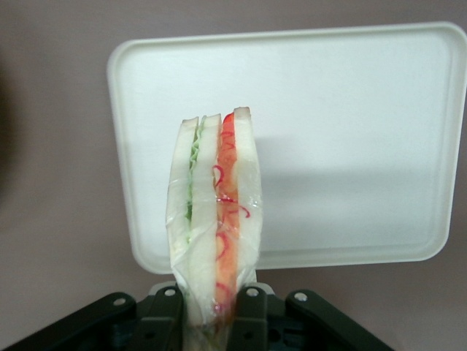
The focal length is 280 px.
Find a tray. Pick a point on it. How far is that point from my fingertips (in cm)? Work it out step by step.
Where the fingertips would meet: at (214, 270), depth ~ 16.3 cm
Tray: at (350, 131), depth ~ 31.8 cm
Ahead = object depth - fingertip depth = 31.8 - 16.3 = 15.5 cm
Right of the fingertips ~ 14.2 cm
Down from the fingertips ~ -10.6 cm
Total distance = sqrt(ahead**2 + right**2 + down**2) = sqrt(15.5**2 + 14.2**2 + (-10.6)**2) = 23.5 cm
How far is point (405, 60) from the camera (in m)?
0.302
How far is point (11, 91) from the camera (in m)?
0.311
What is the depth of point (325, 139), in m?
0.320
